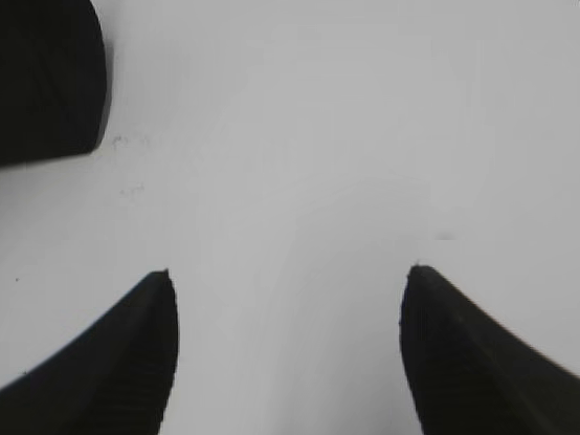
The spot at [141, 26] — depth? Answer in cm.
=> 53.7 cm
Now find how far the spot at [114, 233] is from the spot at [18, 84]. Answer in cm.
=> 13.2 cm
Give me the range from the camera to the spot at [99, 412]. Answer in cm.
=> 7.6 cm
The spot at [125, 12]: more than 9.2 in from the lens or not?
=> yep
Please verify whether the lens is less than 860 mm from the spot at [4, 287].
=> yep
